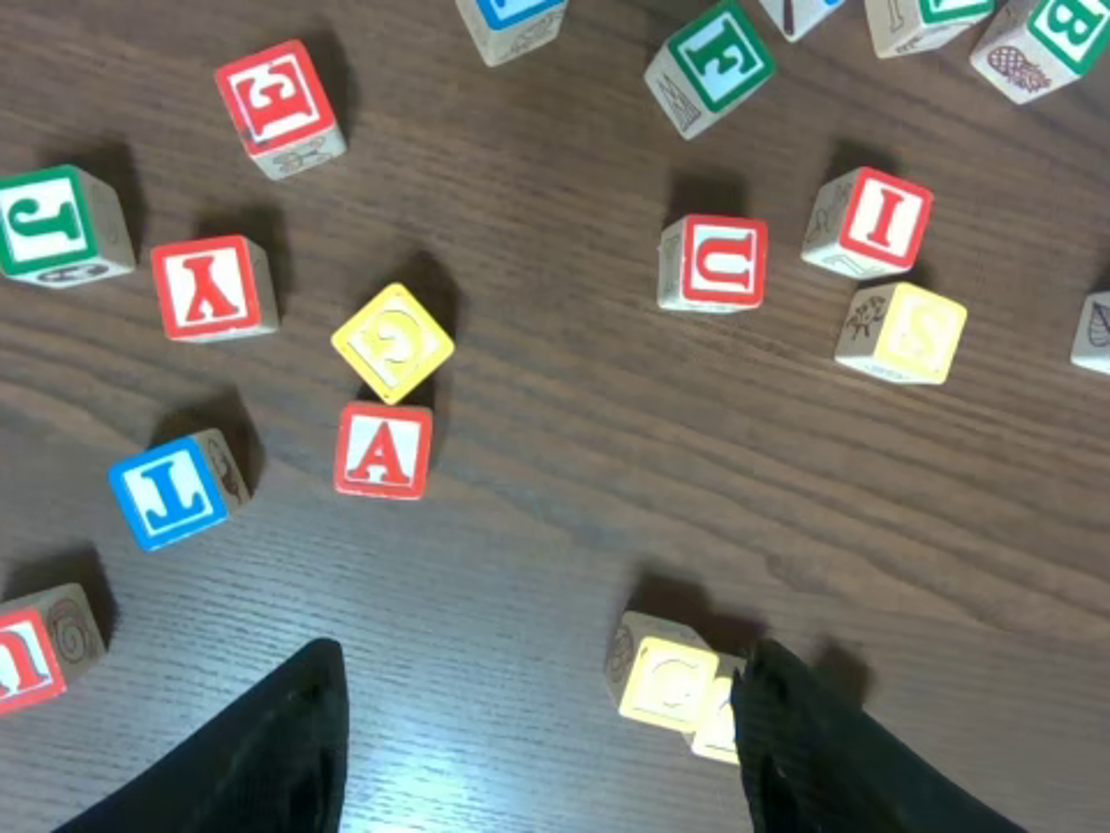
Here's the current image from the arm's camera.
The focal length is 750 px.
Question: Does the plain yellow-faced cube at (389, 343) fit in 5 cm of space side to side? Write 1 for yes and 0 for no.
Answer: 1

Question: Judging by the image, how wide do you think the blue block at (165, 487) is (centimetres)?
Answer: around 3.1 cm

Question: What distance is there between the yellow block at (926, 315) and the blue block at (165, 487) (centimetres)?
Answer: around 27.0 cm

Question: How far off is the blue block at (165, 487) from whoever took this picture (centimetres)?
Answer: around 24.3 cm

